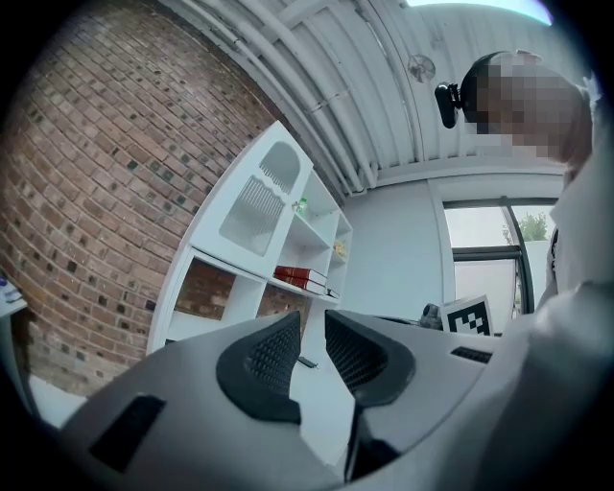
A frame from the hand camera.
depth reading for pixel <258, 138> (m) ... 0.54
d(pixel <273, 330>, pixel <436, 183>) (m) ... 1.99
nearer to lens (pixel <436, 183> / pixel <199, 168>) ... pixel <199, 168>
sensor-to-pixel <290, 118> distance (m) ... 1.08
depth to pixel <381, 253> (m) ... 1.29
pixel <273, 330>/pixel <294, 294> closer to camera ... pixel <273, 330>
